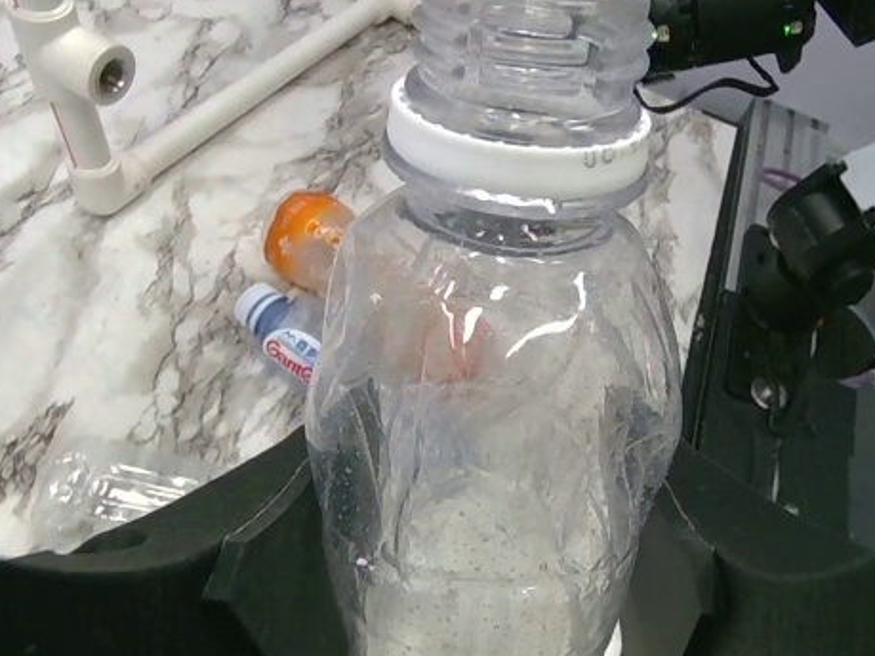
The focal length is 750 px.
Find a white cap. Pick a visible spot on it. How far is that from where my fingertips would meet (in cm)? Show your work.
Where the fingertips would meet: pixel (492, 401), depth ≈ 14.9 cm
White cap: pixel (260, 296), depth ≈ 49.5 cm
Forward = object depth - fingertip depth = 49.5 - 14.9 = 34.6 cm
Right of the fingertips ≈ -17.0 cm
Down from the fingertips ≈ -2.6 cm
Straight-line distance = sqrt(forward^2 + right^2 + down^2) = sqrt(34.6^2 + (-17.0)^2 + (-2.6)^2) = 38.6 cm
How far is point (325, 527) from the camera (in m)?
0.101
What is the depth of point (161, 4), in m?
0.699
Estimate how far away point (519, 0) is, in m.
0.070
